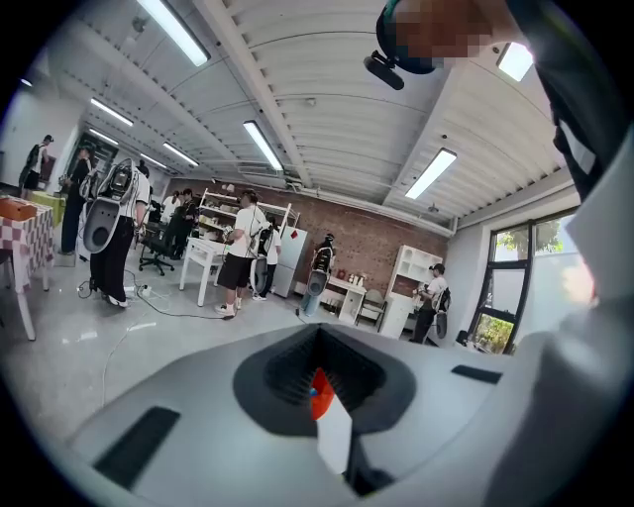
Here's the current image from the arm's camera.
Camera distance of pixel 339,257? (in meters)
3.36
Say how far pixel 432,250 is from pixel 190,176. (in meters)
7.88
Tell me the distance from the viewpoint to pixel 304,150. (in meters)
2.32
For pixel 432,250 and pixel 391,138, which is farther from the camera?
pixel 432,250
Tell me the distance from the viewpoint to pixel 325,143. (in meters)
2.01
